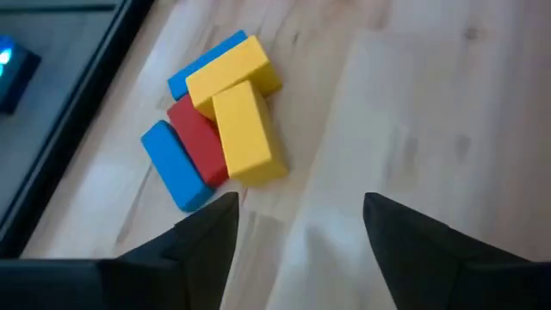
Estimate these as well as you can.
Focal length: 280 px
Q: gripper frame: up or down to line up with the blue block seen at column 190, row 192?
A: down
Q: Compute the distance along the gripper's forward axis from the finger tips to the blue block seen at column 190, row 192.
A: approximately 2.9 inches
